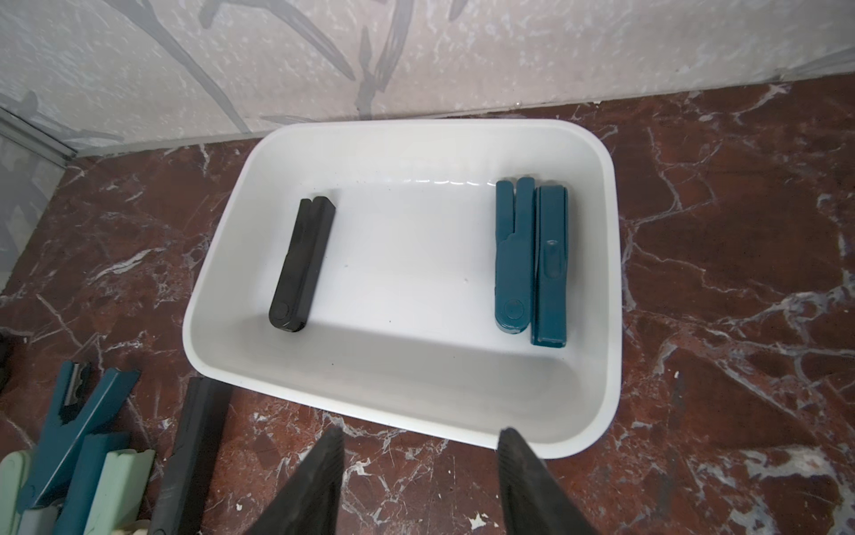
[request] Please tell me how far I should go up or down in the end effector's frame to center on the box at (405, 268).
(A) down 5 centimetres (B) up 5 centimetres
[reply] (A)
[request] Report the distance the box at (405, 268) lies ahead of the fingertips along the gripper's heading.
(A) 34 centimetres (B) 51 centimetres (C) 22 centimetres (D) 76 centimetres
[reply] (C)
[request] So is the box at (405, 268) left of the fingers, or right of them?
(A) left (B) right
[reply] (A)
